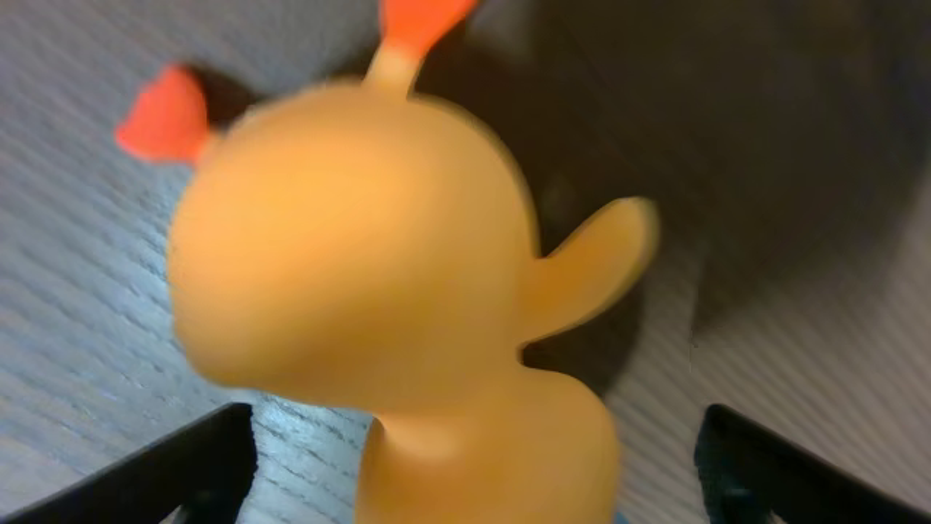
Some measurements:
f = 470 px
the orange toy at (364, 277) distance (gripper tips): 5 centimeters
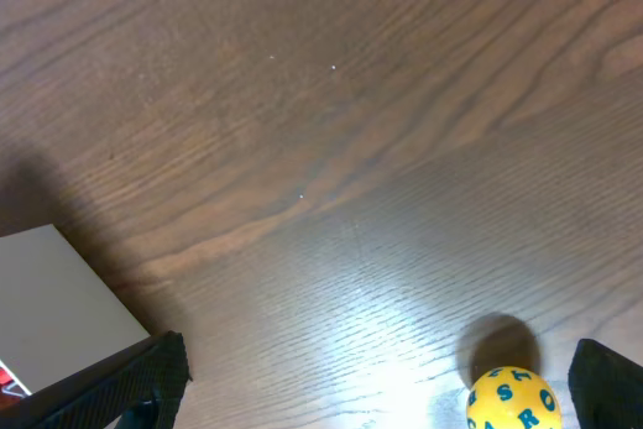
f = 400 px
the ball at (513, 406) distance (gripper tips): 22 centimeters
